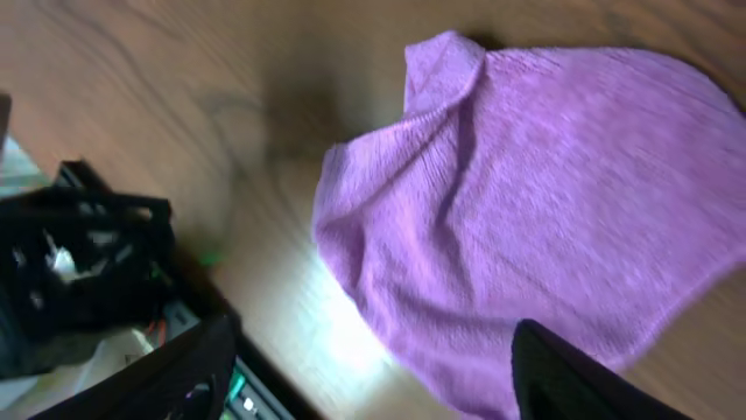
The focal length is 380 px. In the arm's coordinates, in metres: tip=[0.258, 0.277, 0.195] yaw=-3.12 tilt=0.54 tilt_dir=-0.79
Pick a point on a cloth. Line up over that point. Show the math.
Cloth: at (540, 203)
Spot straight below the gripper: (474, 243)
Gap right in the image ≈ 0.045 m
Gap up in the image ≈ 0.031 m
Image right, in the arm's axes = (cos(yaw), sin(yaw)) = (cos(-3.12), sin(-3.12)) = (-1.000, -0.022)
Image up, in the arm's axes = (-sin(yaw), cos(yaw)) = (0.022, -1.000)
Move = gap right × image right + gap up × image up = 0.045 × (-1.000, -0.022) + 0.031 × (0.022, -1.000) = (-0.044, -0.032) m
Goal = tip + move = (0.258, 0.277) + (-0.044, -0.032) = (0.214, 0.245) m
Length of the move = √((-0.044)² + (-0.032)²) = 0.054 m
Lined up to begin with (within 0.02 m)? 0.054 ≥ 0.02, so no
